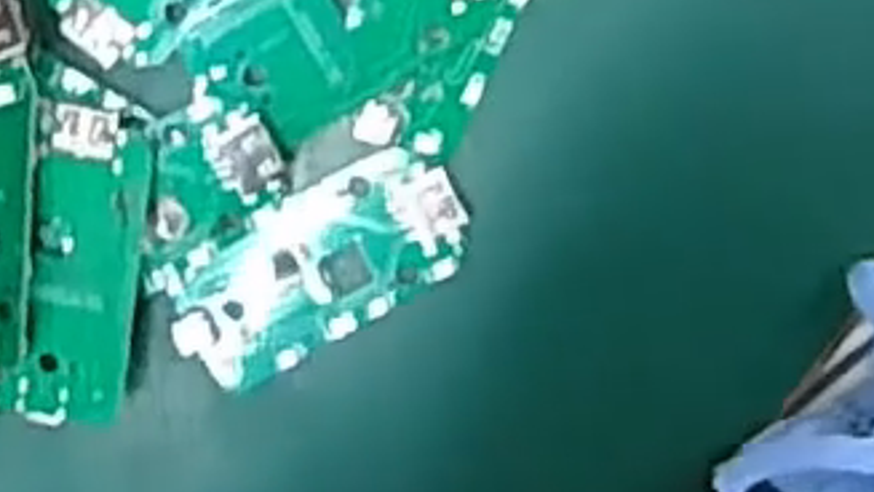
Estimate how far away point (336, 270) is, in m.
0.328
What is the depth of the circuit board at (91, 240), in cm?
31.9
